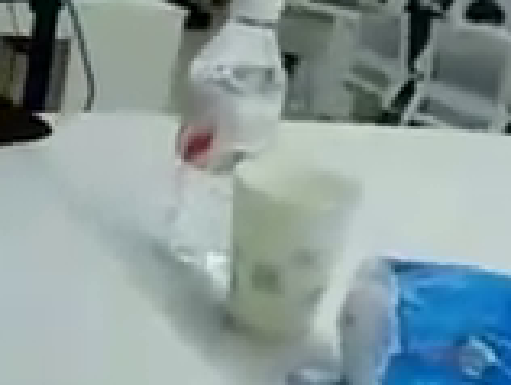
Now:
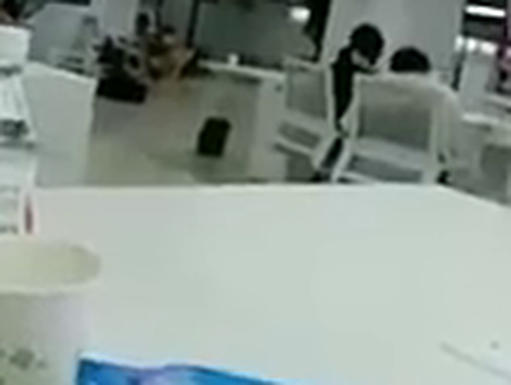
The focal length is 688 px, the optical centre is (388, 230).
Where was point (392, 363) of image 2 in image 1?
out of view
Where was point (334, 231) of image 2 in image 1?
[453, 173]
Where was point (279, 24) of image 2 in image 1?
out of view
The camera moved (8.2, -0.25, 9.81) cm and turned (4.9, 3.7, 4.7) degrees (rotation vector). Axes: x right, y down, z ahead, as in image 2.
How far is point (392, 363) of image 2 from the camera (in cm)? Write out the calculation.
Same point in image 1: out of view, so can't triangulate
Depth by eye ≈ 44.7 cm
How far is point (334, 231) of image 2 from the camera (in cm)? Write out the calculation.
Same point in image 1: (453, 173)
Lens distortion: small
With the camera's turn undone = (453, 173) rotated by (-4.9, -3.7, -4.7) degrees = (406, 229)
Shift in x = 406 - 334 = 72 px
Pixels from centre = 406 - 388 = 18 px
Depth = (focal length * move right - pixels from centre * move ahead) / shift = (688 * 8.2 - 18 * 9.81) / 72 = (5641.6 - 176.58) / 72 = 5465.02 / 72 = 75.9 cm
